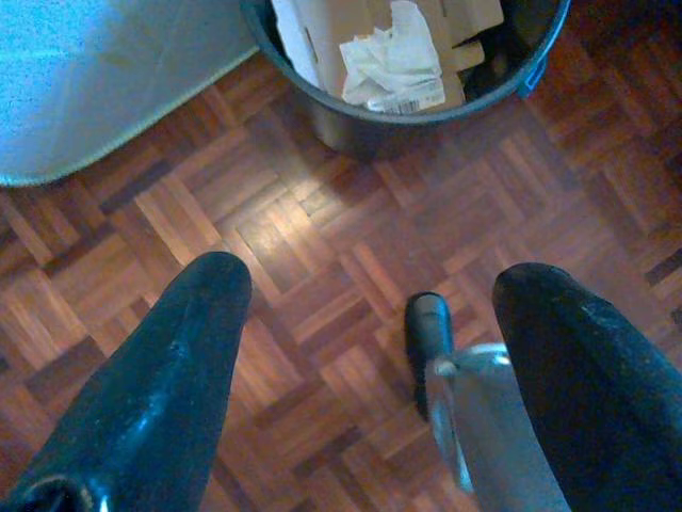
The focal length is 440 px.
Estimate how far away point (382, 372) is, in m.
0.634
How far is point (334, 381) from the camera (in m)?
0.638
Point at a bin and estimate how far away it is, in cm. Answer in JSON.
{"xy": [513, 74], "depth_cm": 38.2}
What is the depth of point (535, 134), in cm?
63.3
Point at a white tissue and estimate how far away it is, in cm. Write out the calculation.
Pixel: (391, 63)
Opposite edges: (346, 63), (436, 52)
Size in the image = √((436 - 346)² + (63 - 52)²) = 91 px
Real size ≈ 9.8 cm
Distance from the camera = focal length × real size / size in the image = 440 × 9.8 / 91 = 47.4 cm
